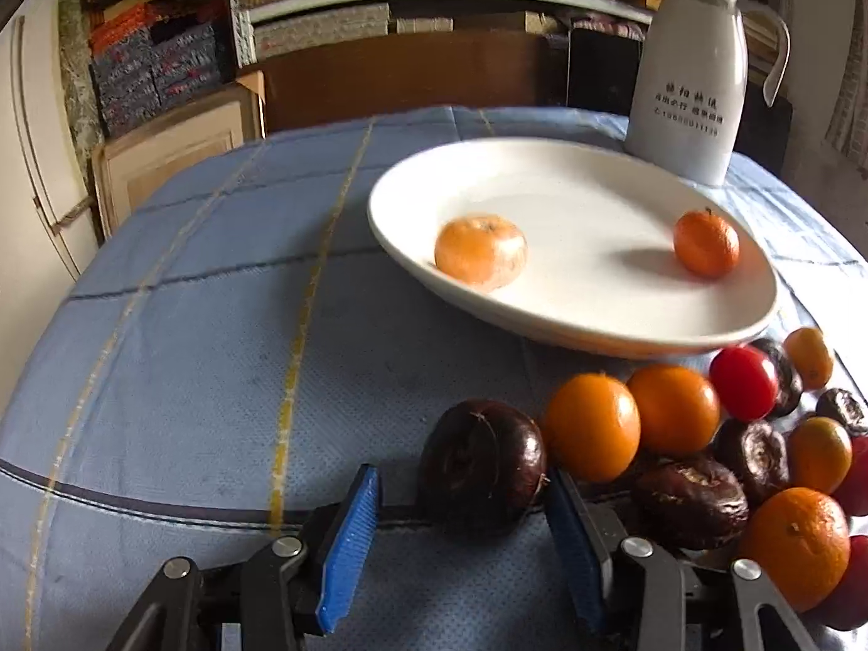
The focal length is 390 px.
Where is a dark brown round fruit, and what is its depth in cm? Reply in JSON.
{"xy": [481, 458], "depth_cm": 10.6}
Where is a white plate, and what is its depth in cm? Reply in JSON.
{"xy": [593, 336], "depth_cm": 12.9}
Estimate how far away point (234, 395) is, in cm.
15.8
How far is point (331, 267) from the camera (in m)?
0.219
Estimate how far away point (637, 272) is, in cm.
21.0
